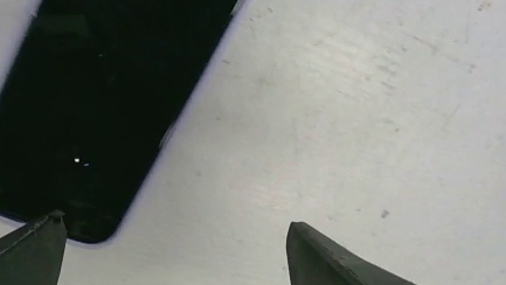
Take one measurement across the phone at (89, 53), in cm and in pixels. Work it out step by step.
Real size: about 7.2 cm
Endpoints: (31, 21), (183, 105)
Size in the image = sqrt((183 - 31)^2 + (105 - 21)^2) = 174 px
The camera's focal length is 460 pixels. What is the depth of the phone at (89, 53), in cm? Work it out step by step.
Depth = focal length * real size / size in the image = 460 * 7.2 / 174 = 19.0 cm
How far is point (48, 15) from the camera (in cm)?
17.9
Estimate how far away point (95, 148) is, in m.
0.203
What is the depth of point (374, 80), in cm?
23.6
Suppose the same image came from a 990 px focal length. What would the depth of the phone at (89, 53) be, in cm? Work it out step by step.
Depth = focal length * real size / size in the image = 990 * 7.2 / 174 = 41.0 cm
